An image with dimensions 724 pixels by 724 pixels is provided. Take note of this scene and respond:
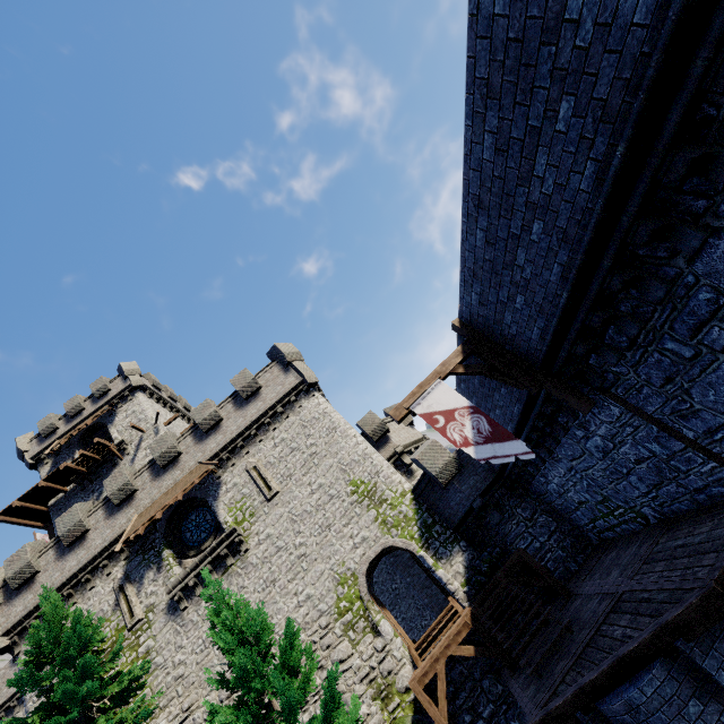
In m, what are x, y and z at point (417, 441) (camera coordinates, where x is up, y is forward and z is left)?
(-5.65, 25.62, -3.96)

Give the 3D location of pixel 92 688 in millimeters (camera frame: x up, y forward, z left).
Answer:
(-11396, 12641, 9421)

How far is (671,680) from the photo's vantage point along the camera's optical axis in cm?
629

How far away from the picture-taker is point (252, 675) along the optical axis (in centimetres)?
838

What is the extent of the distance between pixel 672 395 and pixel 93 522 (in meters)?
26.4

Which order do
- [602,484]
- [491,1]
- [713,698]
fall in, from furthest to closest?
[602,484] > [713,698] > [491,1]

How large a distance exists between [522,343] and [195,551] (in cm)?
1954

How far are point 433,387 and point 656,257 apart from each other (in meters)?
5.01

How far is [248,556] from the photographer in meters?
18.1

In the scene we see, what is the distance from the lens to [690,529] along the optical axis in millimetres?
8242

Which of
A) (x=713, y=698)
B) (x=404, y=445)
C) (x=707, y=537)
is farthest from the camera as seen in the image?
(x=404, y=445)

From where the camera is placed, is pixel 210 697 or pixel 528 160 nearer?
pixel 528 160

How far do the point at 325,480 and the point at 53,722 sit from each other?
482 inches

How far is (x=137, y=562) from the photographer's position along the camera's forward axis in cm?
1905

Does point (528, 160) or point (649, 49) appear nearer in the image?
point (649, 49)

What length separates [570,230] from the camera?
19.4 feet

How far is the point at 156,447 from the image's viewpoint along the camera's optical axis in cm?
2158

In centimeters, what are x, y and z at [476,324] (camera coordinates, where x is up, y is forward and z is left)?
(103, 980, -311)

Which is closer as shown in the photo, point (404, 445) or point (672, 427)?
point (672, 427)

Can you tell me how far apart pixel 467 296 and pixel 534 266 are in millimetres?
2394

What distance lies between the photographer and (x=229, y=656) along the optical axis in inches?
345

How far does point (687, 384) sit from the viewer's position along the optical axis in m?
6.74

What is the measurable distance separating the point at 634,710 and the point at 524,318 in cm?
751
